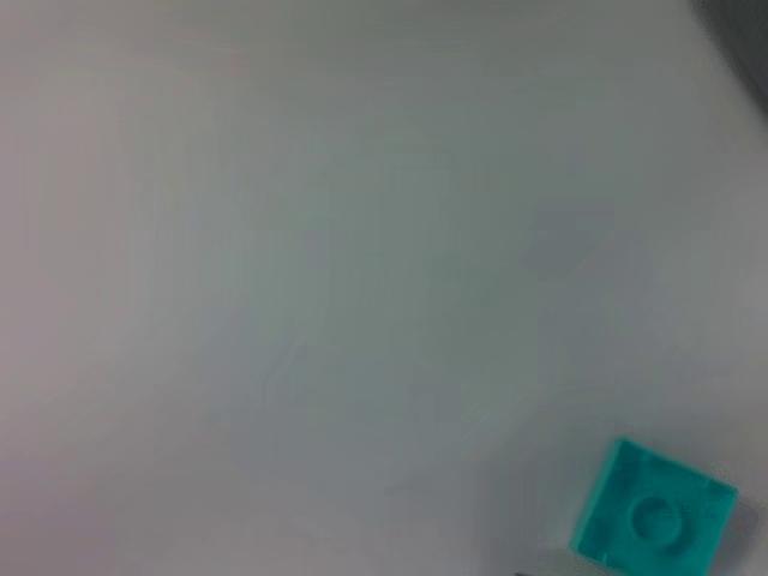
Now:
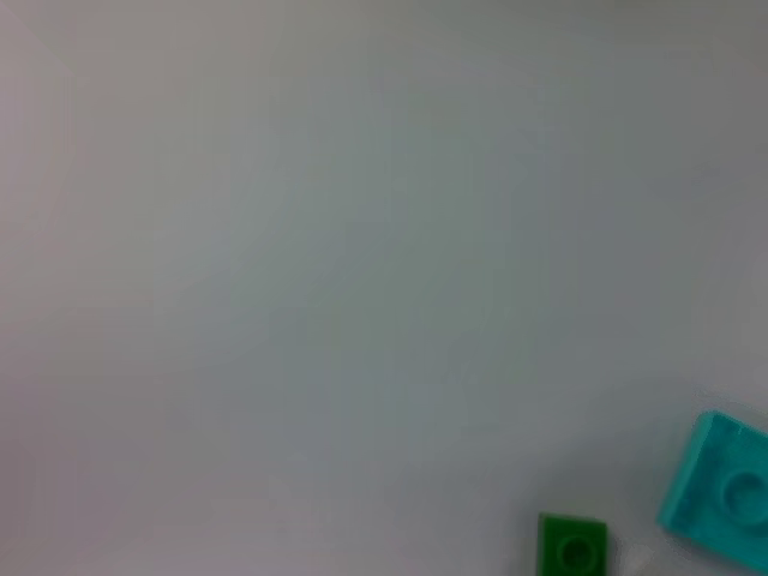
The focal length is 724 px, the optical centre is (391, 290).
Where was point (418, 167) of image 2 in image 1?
[296, 237]
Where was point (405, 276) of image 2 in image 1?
[300, 347]
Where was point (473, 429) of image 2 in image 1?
[390, 485]
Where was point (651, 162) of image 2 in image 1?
[517, 194]
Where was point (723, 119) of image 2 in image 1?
[578, 139]
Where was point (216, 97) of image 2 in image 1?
[86, 203]
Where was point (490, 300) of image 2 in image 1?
[386, 356]
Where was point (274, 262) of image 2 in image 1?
[170, 356]
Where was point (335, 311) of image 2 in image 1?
[238, 394]
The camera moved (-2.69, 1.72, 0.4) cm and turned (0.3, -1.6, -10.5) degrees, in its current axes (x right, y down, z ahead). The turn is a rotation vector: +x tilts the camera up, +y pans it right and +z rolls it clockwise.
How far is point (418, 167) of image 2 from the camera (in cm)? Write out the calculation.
Same point in image 1: (296, 237)
Lens distortion: small
Corrected for the turn = (296, 237) rotated by (-0.3, 1.6, 10.5) degrees = (327, 226)
Shift in x = 327 - 418 = -91 px
Pixels from centre = 327 - 391 = -64 px
Depth = (focal length * move right - pixels from centre * move ahead) / shift = (724 * (-2.69) - (-64) * 0.4) / (-91) = (-1947.56 - (-25.6)) / (-91) = -1921.96 / (-91) = 21.1 cm
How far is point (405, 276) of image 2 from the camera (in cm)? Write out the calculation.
Same point in image 1: (300, 347)
Lens distortion: small
Corrected for the turn = (300, 347) rotated by (-0.3, 1.6, 10.5) degrees = (311, 335)
Shift in x = 311 - 405 = -94 px
Pixels from centre = 311 - 391 = -80 px
Depth = (focal length * move right - pixels from centre * move ahead) / shift = (724 * (-2.69) - (-80) * 0.4) / (-94) = (-1947.56 - (-32)) / (-94) = -1915.56 / (-94) = 20.4 cm
